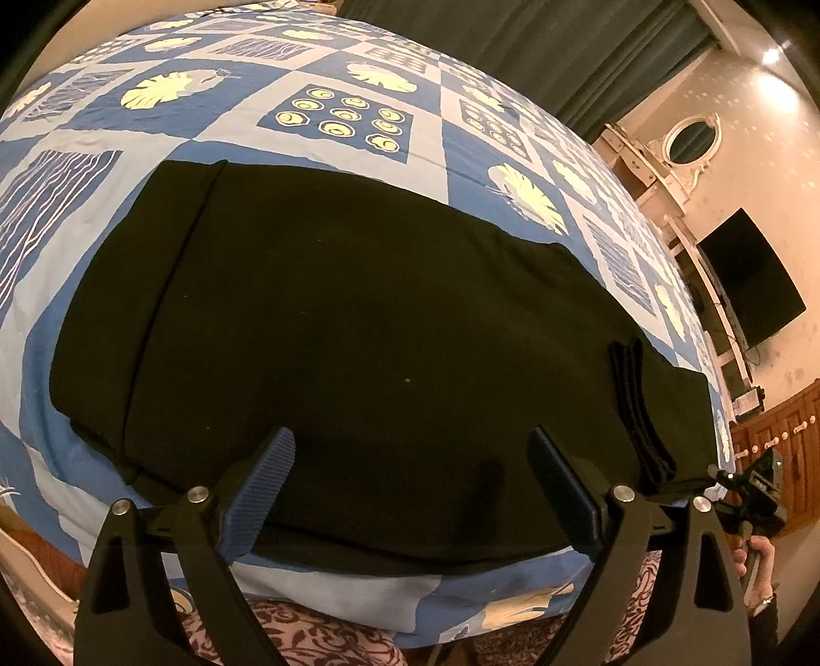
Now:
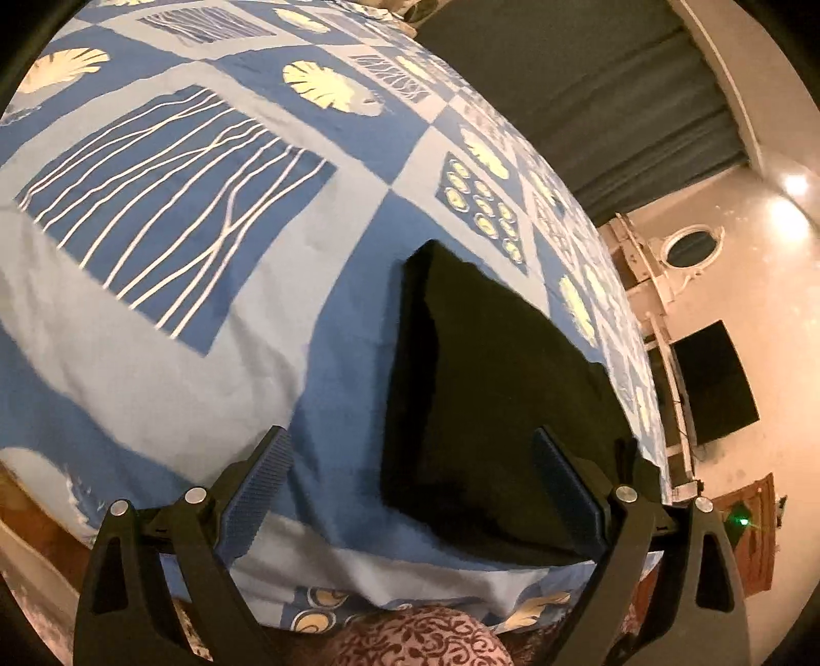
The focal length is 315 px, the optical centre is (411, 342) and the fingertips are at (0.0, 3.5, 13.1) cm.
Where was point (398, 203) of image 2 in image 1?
[194, 148]
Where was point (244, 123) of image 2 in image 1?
[65, 159]
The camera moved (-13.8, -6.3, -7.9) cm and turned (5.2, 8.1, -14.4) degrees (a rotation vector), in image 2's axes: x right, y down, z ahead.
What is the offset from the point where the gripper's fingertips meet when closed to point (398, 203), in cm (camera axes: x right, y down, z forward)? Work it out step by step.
Same point in image 1: (194, 148)
Lens distortion: too large to triangulate
Depth by eye: about 23.2 cm
Right of the camera: about -1.0 cm
Down from the camera: about -11.0 cm
From the fingertips = (right, down, depth) - fingertips = (-1.0, -11.0, 23.2) - (0.0, 3.5, 13.1) = (-1.0, -14.5, 10.1) cm
Between the fingers? no
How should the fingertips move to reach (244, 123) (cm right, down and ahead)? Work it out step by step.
Same point in image 1: (65, 159)
Lens distortion: too large to triangulate
Depth by eye: about 15.2 cm
Right of the camera: about -11.4 cm
Down from the camera: about -14.9 cm
From the fingertips = (right, down, depth) - fingertips = (-11.4, -14.9, 15.2) - (0.0, 3.5, 13.1) = (-11.4, -18.4, 2.1) cm
Between the fingers? no
